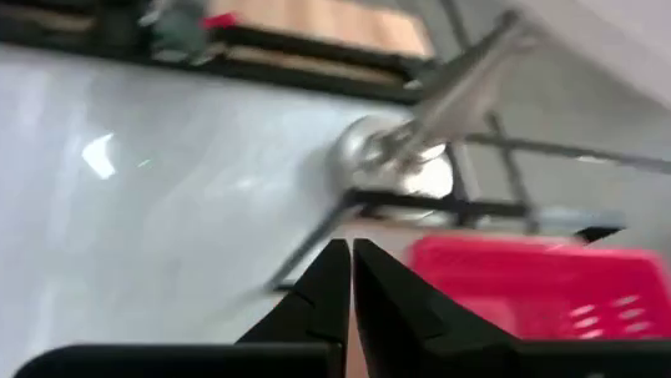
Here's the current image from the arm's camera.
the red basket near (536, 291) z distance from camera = 21.8 cm
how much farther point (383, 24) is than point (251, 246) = 21.4 cm
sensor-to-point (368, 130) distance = 42.2 cm
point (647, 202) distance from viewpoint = 190.9 cm
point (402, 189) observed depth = 39.8 cm
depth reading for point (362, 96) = 48.2 cm
